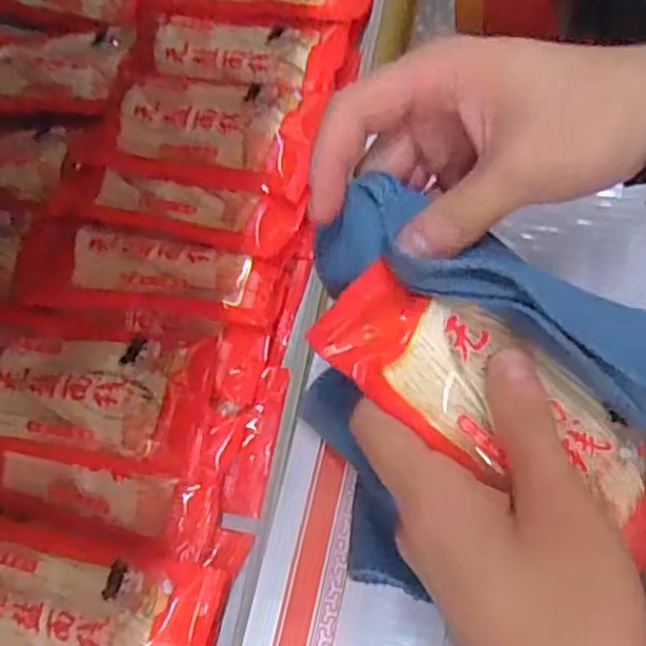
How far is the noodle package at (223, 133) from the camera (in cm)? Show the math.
Opposite edges: (90, 133), (306, 183)
True span ~ 13.9 cm
Span in pixels = sqrt((306 - 90)**2 + (183 - 133)**2) = 222 px
Focal length ~ 670 px
Depth = focal length * true span / span in pixels = 670 * 13.9 / 222 = 42.0 cm
